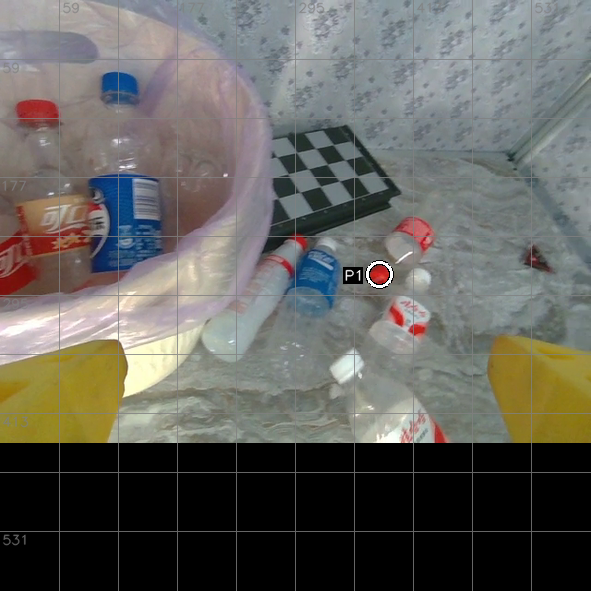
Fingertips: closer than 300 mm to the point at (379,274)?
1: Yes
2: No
2
